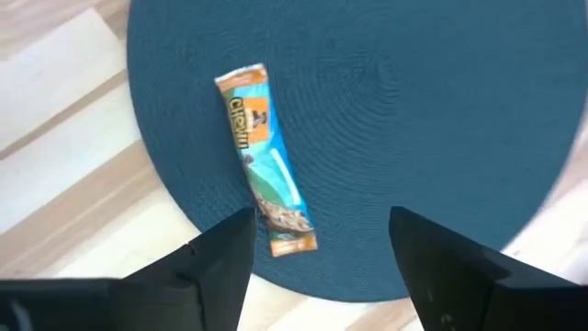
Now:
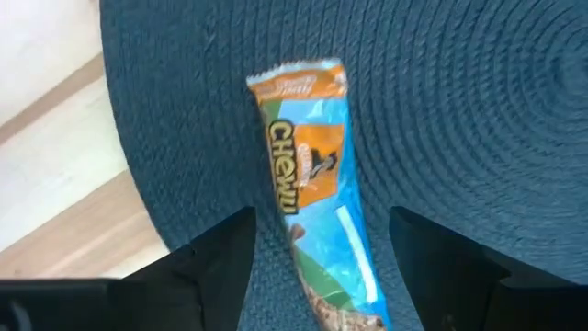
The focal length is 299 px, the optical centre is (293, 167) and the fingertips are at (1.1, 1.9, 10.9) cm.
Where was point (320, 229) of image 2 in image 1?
[263, 158]
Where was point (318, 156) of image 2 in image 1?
[256, 114]
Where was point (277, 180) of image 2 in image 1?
[235, 130]
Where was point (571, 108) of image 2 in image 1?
[387, 90]
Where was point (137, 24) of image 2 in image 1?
[148, 53]
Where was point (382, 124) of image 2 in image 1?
[292, 102]
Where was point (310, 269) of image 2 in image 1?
[258, 182]
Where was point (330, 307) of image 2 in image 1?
[272, 205]
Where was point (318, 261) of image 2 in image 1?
[264, 178]
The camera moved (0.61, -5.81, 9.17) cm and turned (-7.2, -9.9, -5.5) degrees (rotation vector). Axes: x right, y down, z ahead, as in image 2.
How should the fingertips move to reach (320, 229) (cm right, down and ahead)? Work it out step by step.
In image 1: (263, 158)
Lens distortion: small
With the camera's turn undone = (263, 158) rotated by (7.2, 9.9, 5.5) degrees = (318, 120)
Parallax in y = 120 - 229 = -109 px
Pixels from centre = 120 - 167 = -47 px
Depth = (focal length × move down - pixels from centre × move ahead) / parallax = (299 × (-5.81) - (-47) × 9.17) / (-109) = (-1737.19 - (-430.99)) / (-109) = -1306.2 / (-109) = 12.0 cm
Right of the camera = (x - centre x) × depth / focal length = (320 - 293) × 12.0 / 299 = 1.1 cm
Down from the camera = (y - centre y) × depth / focal length = (229 - 167) × 12.0 / 299 = 2.5 cm
Offset = (right, down, depth) - fingertips = (1.1, 2.5, 12.0) - (1.1, 1.9, 10.9) = (0.0, 0.6, 1.1) cm
Between the fingers? maybe
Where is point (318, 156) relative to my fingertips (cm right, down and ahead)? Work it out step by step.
In image 1: (256, 114)
Lens distortion: small
With the camera's turn undone = (256, 114) rotated by (7.2, 9.9, 5.5) degrees = (315, 74)
Parallax in y = 74 - 156 = -82 px
Pixels from centre = 74 - 167 = -93 px
Depth = (focal length × move down - pixels from centre × move ahead) / parallax = (299 × (-5.81) - (-93) × 9.17) / (-82) = (-1737.19 - (-852.81)) / (-82) = -884.38 / (-82) = 10.8 cm
Right of the camera = (x - centre x) × depth / focal length = (318 - 293) × 10.8 / 299 = 0.9 cm
Down from the camera = (y - centre y) × depth / focal length = (156 - 167) × 10.8 / 299 = -0.4 cm
Offset = (right, down, depth) - fingertips = (0.9, -0.4, 10.8) - (1.1, 1.9, 10.9) = (-0.2, -2.3, -0.1) cm
Between the fingers? no
